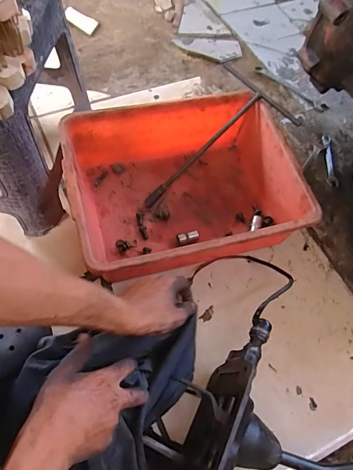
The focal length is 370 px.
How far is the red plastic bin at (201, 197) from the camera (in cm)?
66.8
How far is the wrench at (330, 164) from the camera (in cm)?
79.2
